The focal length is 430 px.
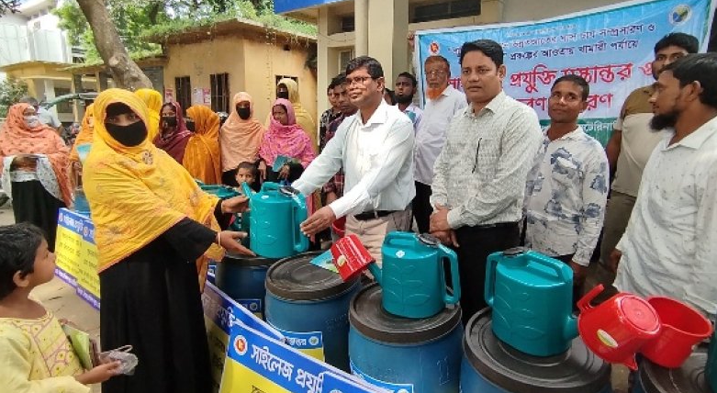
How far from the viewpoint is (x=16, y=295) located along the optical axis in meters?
1.28

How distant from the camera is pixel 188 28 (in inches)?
363

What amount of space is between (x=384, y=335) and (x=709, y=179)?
45.8 inches

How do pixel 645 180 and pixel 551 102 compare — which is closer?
pixel 645 180

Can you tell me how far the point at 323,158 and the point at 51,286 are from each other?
308cm

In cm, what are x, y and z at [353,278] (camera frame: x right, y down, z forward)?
(-2, 34, 178)

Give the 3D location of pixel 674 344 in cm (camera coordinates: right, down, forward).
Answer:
(69, 32, 94)

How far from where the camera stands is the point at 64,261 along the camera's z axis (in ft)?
10.8

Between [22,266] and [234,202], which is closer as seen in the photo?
[22,266]

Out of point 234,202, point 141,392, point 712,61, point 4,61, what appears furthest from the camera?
point 4,61

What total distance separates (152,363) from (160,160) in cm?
86

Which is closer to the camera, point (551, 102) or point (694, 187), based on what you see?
point (694, 187)

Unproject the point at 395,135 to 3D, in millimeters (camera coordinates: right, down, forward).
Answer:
(168, -281, 1968)

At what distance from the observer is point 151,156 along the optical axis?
178 cm

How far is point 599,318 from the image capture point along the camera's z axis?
97cm

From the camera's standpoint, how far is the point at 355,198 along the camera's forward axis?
1825 millimetres

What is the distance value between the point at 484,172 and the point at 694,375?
93cm

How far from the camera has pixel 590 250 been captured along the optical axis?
79.4 inches

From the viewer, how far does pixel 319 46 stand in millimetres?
7517

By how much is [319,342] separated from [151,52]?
10998 mm

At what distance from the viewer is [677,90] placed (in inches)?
58.8

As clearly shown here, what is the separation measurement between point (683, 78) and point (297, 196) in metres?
1.48

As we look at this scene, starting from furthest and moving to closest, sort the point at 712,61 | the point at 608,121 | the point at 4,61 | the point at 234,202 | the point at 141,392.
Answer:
the point at 4,61 → the point at 608,121 → the point at 234,202 → the point at 141,392 → the point at 712,61
